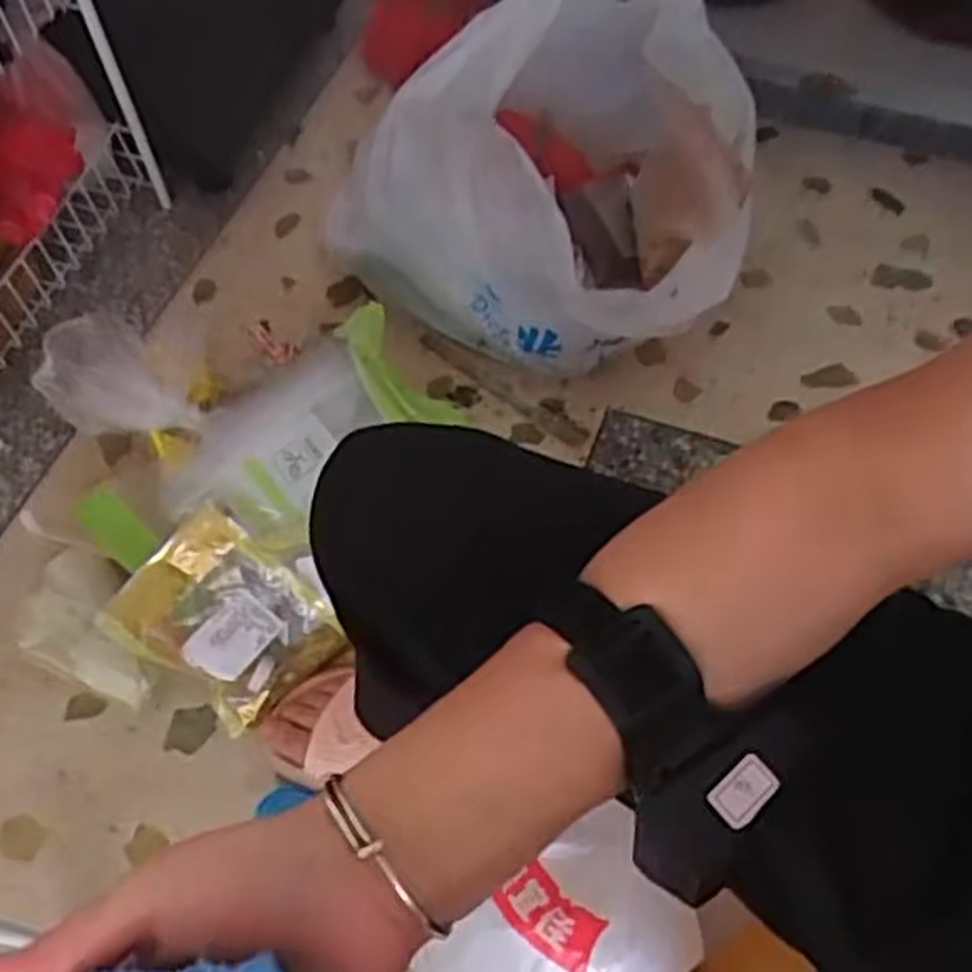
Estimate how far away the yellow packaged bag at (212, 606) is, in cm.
84.2
